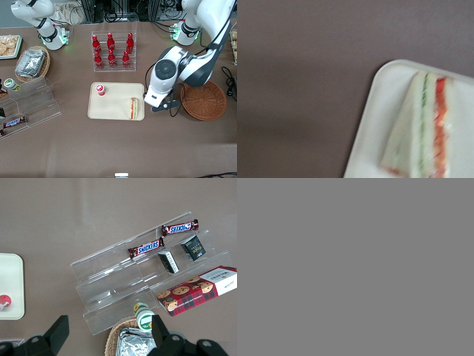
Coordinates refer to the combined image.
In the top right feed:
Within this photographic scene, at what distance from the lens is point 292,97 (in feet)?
1.283

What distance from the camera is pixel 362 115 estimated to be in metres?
0.395

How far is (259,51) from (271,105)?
0.247ft

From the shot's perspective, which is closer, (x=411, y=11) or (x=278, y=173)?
(x=411, y=11)

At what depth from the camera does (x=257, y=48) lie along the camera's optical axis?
1.245 feet

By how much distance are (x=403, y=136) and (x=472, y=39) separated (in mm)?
149

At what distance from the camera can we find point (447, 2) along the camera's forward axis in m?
0.371

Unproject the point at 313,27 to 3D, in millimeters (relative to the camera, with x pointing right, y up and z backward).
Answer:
(-56, 81, -375)

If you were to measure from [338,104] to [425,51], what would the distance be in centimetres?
13.3

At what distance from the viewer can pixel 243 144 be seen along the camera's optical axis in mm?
402

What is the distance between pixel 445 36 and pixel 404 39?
5.1cm

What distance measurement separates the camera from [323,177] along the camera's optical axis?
0.410 meters

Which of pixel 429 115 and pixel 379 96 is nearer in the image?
pixel 429 115

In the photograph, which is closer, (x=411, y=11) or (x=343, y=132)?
(x=411, y=11)

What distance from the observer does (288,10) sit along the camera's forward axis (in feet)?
1.219

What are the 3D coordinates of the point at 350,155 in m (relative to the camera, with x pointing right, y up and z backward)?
(-0.008, -0.093, -0.404)

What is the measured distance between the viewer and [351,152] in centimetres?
40.4
